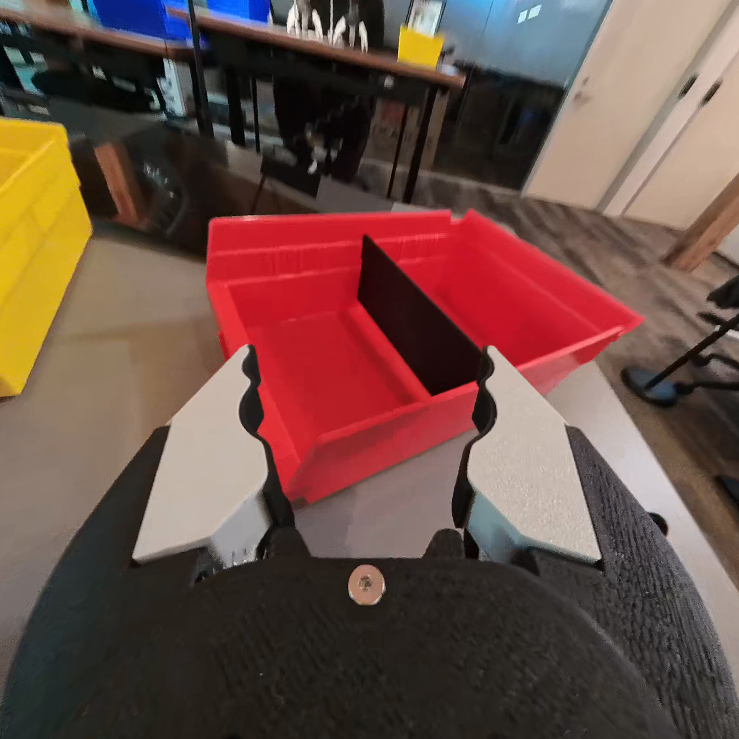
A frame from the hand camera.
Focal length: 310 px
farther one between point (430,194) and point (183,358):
point (430,194)
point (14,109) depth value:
0.521 m
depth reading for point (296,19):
1.437 m
